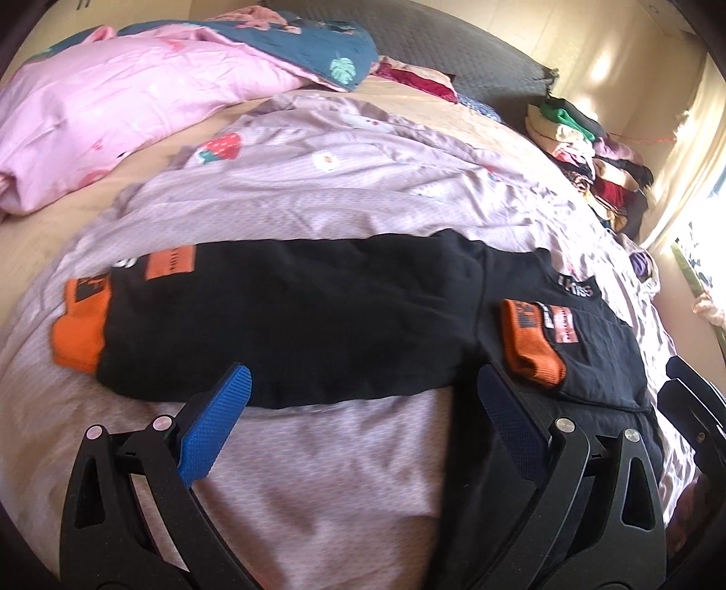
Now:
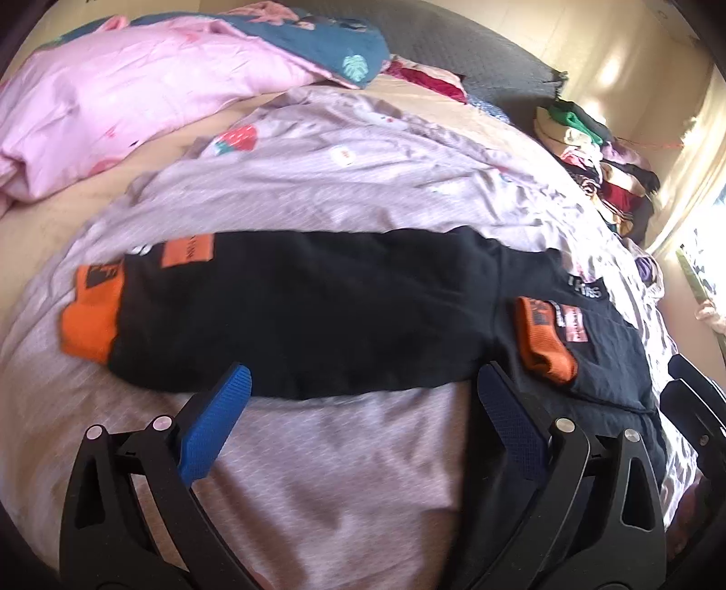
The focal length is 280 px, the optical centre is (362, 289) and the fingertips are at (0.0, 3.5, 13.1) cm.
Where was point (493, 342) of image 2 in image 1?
[475, 347]
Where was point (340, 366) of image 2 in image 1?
[317, 375]
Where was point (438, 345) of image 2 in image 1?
[415, 352]
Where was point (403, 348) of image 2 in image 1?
[380, 356]
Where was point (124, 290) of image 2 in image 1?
[111, 303]
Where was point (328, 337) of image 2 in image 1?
[305, 346]
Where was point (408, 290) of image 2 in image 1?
[387, 297]
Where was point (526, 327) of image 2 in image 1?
[511, 331]
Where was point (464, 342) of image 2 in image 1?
[443, 348]
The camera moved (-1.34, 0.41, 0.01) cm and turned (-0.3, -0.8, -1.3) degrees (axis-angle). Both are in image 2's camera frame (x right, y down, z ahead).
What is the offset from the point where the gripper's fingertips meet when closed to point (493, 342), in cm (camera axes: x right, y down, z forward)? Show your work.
In image 1: (475, 347)
Lens distortion: too large to triangulate
Depth ≈ 18.5 cm
Right of the camera ≈ 9.5 cm
Down from the camera ≈ 3.9 cm
From the fingertips = (right, down, depth) − fingertips = (9.5, 3.9, 18.5) − (0.0, 3.5, 13.1) = (9.5, 0.4, 5.4) cm
Between the fingers? no
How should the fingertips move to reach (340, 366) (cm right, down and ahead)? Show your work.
In image 1: (317, 375)
Lens distortion: too large to triangulate
Depth ≈ 16.2 cm
Right of the camera = (x − centre x) × depth ÷ focal length = (340 − 362) × 16.2 ÷ 280 = -1.3 cm
Down from the camera = (y − centre y) × depth ÷ focal length = (366 − 289) × 16.2 ÷ 280 = 4.5 cm
From the fingertips = (right, down, depth) − fingertips = (-1.3, 4.5, 16.2) − (0.0, 3.5, 13.1) = (-1.3, 1.0, 3.1) cm
Between the fingers? no
